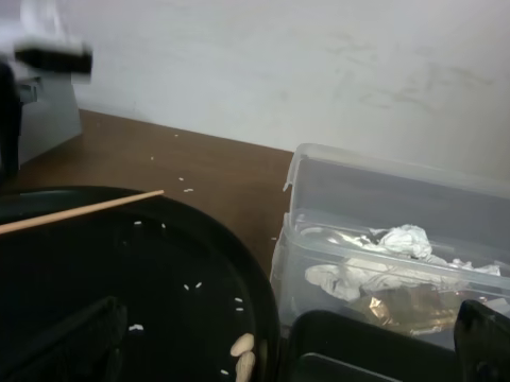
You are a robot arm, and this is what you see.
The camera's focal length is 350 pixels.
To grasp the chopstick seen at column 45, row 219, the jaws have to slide left.
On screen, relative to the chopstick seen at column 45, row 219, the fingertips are lower.
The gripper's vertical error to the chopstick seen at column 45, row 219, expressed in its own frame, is 0.101 meters down.
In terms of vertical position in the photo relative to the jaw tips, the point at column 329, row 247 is further up.
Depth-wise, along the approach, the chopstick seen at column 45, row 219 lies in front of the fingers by 0.232 meters.
